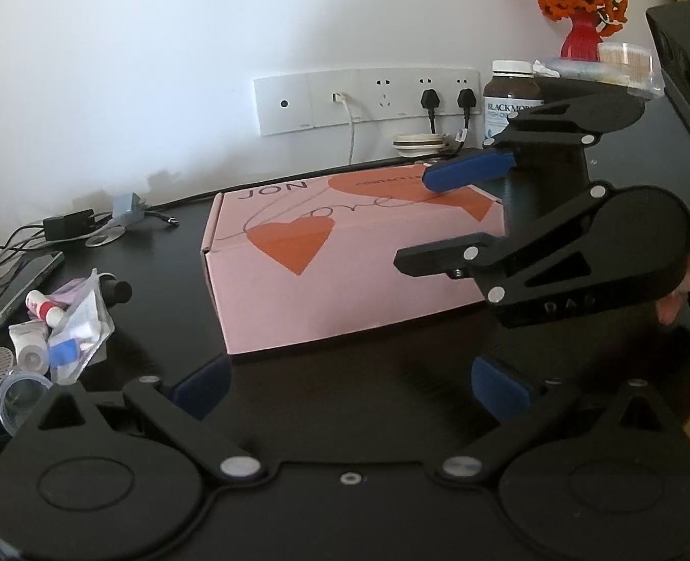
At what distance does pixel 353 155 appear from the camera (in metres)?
0.595

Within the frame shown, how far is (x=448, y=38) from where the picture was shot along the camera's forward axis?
56.6 cm

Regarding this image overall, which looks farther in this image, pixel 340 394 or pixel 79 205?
pixel 79 205

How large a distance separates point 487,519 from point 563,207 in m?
0.130

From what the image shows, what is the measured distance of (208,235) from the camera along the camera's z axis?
0.196 m

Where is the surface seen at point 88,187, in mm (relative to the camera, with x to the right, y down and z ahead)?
(-382, -134, 455)

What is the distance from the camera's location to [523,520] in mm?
44

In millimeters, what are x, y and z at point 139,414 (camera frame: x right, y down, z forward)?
(-49, 32, 77)

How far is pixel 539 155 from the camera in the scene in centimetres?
17.7

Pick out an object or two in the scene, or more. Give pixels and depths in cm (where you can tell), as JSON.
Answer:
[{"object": "plastic cup", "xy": [24, 396]}, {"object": "pink cardboard box", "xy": [351, 260], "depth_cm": 19.4}, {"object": "black desk", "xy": [391, 381], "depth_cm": 17.3}, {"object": "brown supplement bottle", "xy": [512, 98], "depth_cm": 46.7}]

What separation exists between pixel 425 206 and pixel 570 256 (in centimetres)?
9.7

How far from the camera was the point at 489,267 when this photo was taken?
0.145 m

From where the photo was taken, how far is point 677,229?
95mm

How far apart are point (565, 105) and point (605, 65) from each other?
450mm

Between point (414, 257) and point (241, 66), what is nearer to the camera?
point (414, 257)

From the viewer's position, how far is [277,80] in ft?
1.648

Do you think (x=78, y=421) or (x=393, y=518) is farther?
(x=78, y=421)

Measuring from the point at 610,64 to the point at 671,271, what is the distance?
22.45 inches
